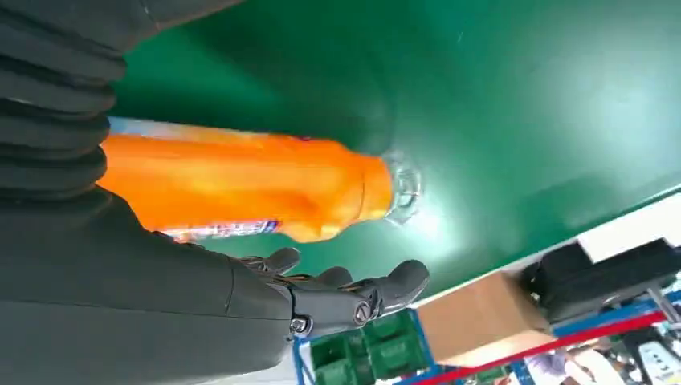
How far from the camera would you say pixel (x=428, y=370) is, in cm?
The camera is 166.6 centimetres from pixel (x=428, y=370).
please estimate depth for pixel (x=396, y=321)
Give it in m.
Pixel (x=396, y=321) sits about 1.737 metres away.
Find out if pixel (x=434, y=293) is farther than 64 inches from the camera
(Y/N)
N
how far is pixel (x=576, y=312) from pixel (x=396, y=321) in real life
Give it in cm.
That's roughly 115.7 centimetres.
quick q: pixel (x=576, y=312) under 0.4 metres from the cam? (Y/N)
N
